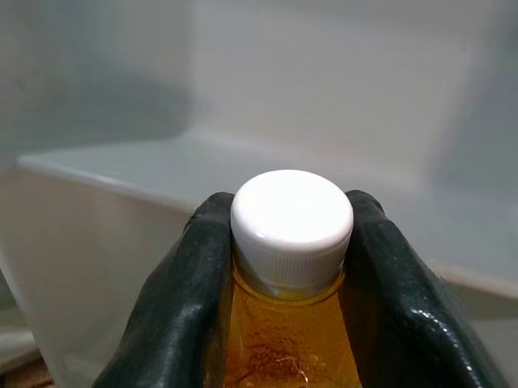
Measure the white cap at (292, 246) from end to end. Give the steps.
True size ≈ 3.1 cm
Edges: (292, 170), (292, 299)
Size in pixels = 299 - 170 = 129 px
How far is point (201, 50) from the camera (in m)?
0.18
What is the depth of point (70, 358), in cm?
29.6
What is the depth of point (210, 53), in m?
0.18
